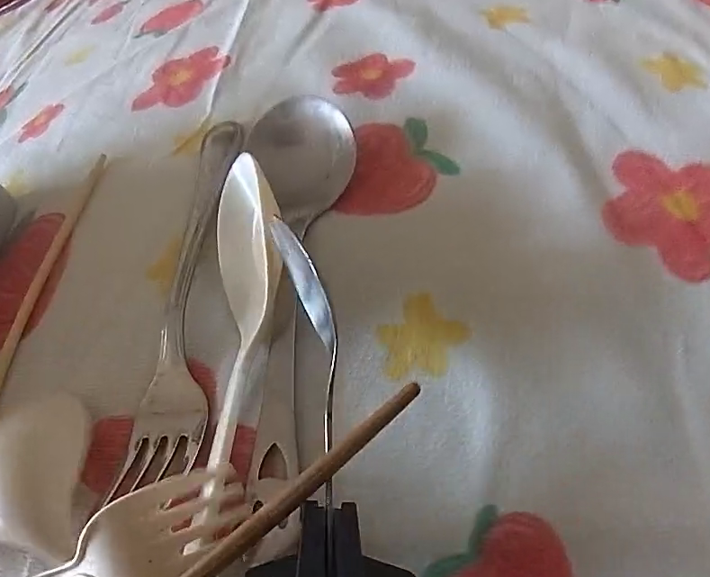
How far back from the lens is the cream plastic fork located at (114, 542)?

114 millimeters.

Camera distance of point (489, 54)?

222 millimeters.

What's the spatial distance between the brown chopstick located at (261, 523) and the cream plastic fork located at (114, 542)?

38 millimeters.

Could you estimate how far the brown chopstick located at (261, 523) is from the camera?

114 millimeters.

